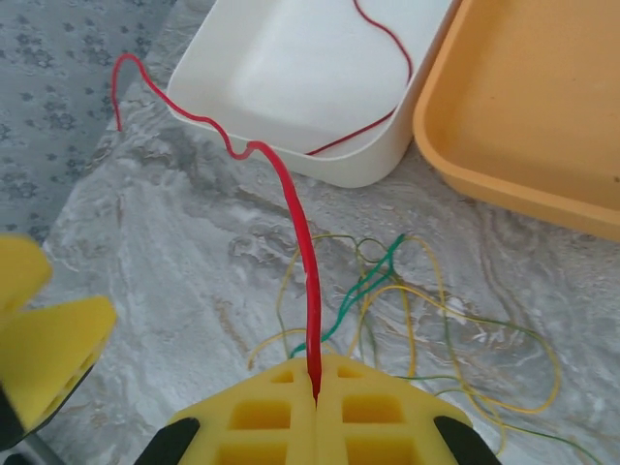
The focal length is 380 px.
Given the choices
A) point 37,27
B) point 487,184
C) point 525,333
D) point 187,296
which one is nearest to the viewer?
point 487,184

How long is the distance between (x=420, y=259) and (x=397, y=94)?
0.166 m

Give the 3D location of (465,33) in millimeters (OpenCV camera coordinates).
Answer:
(121, -157, 295)

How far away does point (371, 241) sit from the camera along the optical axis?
0.337 meters

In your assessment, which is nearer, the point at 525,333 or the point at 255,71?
the point at 525,333

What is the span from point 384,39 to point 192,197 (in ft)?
0.894

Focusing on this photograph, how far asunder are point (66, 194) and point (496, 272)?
0.617 meters

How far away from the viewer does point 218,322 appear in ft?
1.217

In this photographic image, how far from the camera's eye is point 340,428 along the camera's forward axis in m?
0.061

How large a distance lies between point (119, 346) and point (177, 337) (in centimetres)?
8.0

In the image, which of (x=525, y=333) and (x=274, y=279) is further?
(x=274, y=279)

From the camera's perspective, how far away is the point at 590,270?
0.266m

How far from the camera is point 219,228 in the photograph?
0.407 meters

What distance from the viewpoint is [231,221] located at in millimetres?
404

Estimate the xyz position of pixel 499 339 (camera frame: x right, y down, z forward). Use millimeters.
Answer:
(138, 78, 275)

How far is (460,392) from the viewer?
0.898 ft

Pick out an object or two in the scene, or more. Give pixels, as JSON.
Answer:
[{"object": "red cable", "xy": [295, 208]}]

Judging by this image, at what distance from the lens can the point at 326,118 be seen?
0.394 m
